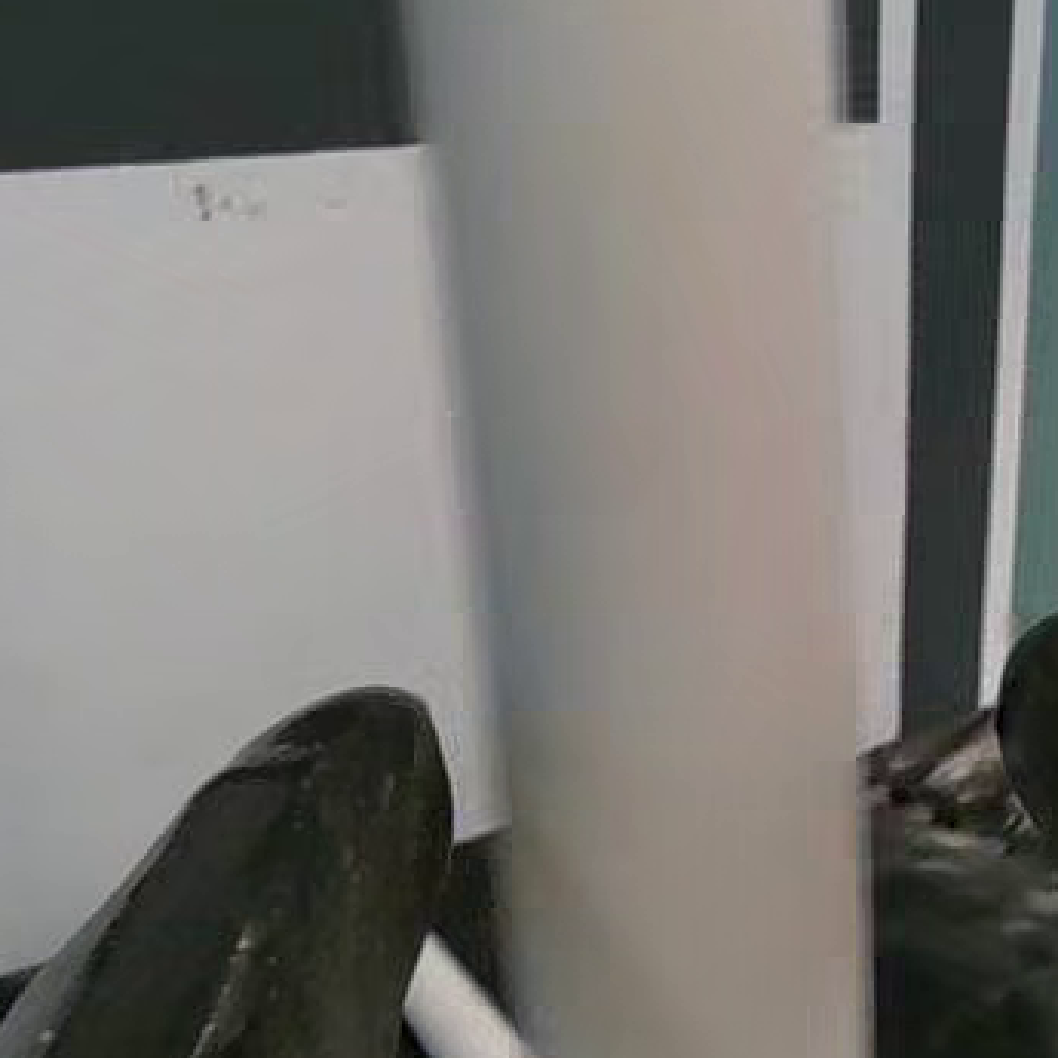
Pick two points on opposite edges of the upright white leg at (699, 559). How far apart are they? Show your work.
True size ≈ 2.7 cm
Endpoints: (487, 571), (845, 551)
Size in pixels = sqrt((845 - 487)^2 + (571 - 551)^2) = 359 px
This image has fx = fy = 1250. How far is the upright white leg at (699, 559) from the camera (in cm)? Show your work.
Depth = focal length * true size / size in pixels = 1250 * 2.7 / 359 = 9.4 cm
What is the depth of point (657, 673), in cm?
9.0
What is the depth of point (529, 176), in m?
0.082
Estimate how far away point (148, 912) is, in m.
0.066
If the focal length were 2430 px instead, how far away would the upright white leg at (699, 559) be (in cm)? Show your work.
Depth = focal length * true size / size in pixels = 2430 * 2.7 / 359 = 18.3 cm
